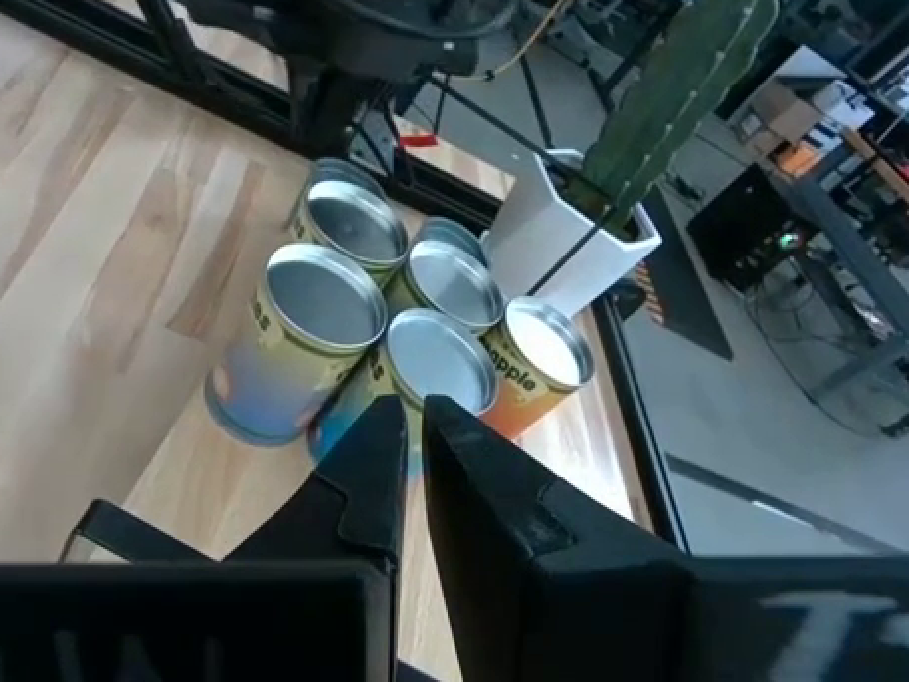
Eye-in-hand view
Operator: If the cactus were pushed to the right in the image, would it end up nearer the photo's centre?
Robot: no
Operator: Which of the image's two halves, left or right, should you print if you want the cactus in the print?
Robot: right
